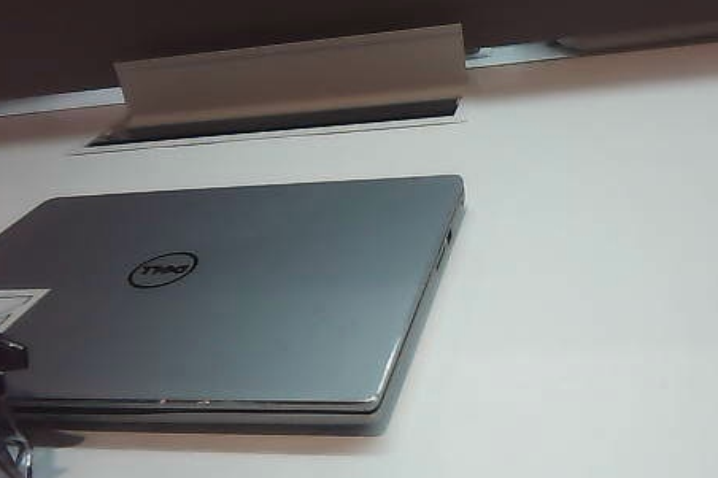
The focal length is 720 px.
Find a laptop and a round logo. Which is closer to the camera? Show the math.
Laptop: pixel (269, 305), depth ≈ 37.5 cm
Round logo: pixel (165, 267), depth ≈ 42.8 cm
Depths: 37.5 < 42.8
Closer to the camera: laptop
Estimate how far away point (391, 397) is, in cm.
32.1
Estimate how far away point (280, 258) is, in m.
0.417
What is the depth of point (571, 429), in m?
0.299
